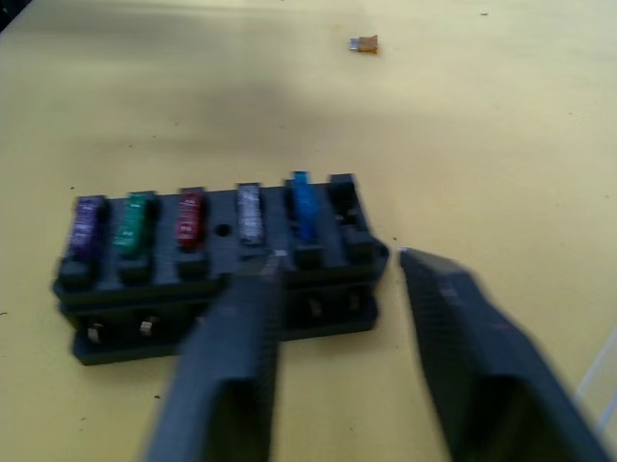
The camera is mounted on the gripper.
Which is at less depth: the amber fuse at [364, 42] or the spot at pixel [408, 291]? Answer in JSON. -> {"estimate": "spot at pixel [408, 291]"}
Which one is farther, camera-wise: the spot at pixel [449, 447] or the spot at pixel [175, 260]? Answer in JSON. -> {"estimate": "spot at pixel [175, 260]"}
Between the spot at pixel [58, 414] and the amber fuse at [364, 42], how far is it? [m] Answer in JSON. -> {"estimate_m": 0.253}
Any idea how far the spot at pixel [175, 260] is from the spot at pixel [449, 447]? [m] Answer in JSON. -> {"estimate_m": 0.087}
What's the camera depth reading for the spot at pixel [367, 19]? [m] Answer in JSON. -> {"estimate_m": 0.285}
does the spot at pixel [86, 301] sit closer to the lens than the spot at pixel [363, 26] does
Answer in JSON. -> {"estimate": true}
What depth does the camera see the spot at pixel [58, 414] at? [m] Answer in JSON. -> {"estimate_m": 0.112}
What is the direct line distance between the spot at pixel [86, 301] and the spot at pixel [408, 291]? [m] Answer in JSON. -> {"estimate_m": 0.094}
